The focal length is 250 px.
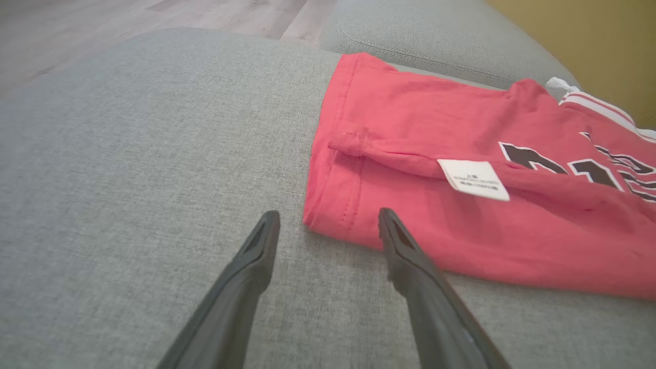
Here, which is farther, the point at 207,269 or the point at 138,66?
the point at 138,66

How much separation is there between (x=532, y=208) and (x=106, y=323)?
0.672 ft

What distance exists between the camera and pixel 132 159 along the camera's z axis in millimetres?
137

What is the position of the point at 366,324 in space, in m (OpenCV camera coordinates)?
(0.016, 0.052, 0.101)

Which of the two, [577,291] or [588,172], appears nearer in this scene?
[577,291]

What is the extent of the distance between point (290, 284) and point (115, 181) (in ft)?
0.350

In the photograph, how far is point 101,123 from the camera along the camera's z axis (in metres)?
0.154

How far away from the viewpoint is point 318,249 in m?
0.117

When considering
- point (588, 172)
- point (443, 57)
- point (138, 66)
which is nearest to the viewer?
point (588, 172)

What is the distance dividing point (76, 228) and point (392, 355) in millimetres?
147

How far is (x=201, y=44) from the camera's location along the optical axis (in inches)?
10.03

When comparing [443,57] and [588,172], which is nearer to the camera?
[588,172]

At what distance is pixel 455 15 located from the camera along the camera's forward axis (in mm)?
563

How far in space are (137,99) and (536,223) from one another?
263 mm

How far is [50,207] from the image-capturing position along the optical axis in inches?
4.48

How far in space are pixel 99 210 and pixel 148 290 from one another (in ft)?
0.170

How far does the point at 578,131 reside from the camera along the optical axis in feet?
0.683

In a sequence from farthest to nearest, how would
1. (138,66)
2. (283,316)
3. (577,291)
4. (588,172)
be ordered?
1. (138,66)
2. (588,172)
3. (577,291)
4. (283,316)

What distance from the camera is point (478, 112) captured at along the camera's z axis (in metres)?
0.212

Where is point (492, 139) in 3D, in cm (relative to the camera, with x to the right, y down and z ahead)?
(12.6, -4.3, 18.9)

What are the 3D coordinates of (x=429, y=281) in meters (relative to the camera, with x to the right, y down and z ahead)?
(0.029, 0.025, 0.072)

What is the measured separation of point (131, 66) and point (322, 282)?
0.801 feet

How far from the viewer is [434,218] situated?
0.129 metres
